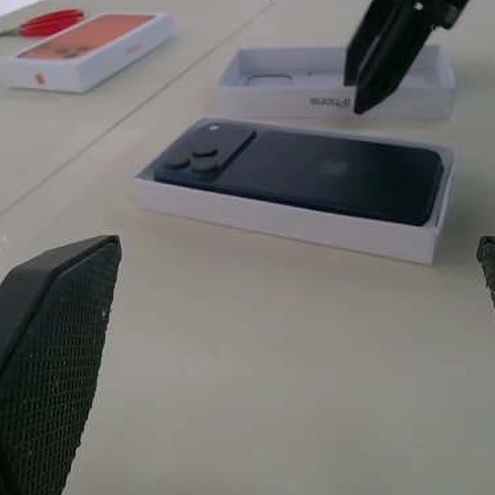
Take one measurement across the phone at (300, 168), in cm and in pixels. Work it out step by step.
True size ≈ 15.9 cm
Edge pixels: (169, 148), (438, 190)
Size in the image = √((438 - 169)² + (190 - 148)²) = 272 px
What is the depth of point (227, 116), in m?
0.416
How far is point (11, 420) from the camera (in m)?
0.060
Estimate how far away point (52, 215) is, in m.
0.319
